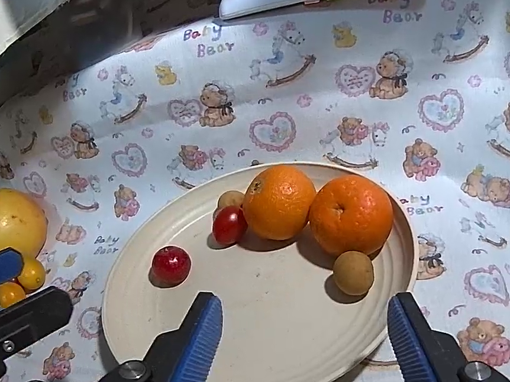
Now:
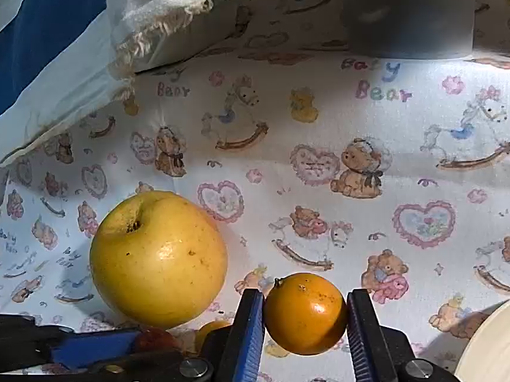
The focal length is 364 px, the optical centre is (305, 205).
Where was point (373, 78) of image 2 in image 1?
[68, 87]
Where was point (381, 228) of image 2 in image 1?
[111, 172]
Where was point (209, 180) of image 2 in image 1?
[25, 174]
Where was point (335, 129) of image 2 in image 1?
[62, 123]
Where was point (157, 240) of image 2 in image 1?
out of view
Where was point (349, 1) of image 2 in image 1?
[58, 44]
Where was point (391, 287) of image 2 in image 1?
[130, 208]
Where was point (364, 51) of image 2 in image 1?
[68, 71]
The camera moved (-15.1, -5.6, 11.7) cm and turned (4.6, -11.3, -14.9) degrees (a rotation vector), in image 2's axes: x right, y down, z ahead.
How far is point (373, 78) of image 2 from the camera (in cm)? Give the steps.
Match in image 1: (68, 87)
Lens distortion: too large to triangulate
Depth by eye ≈ 17.0 cm
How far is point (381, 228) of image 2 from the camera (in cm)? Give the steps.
Match in image 1: (111, 172)
Lens distortion: too large to triangulate
Depth by eye ≈ 21.3 cm
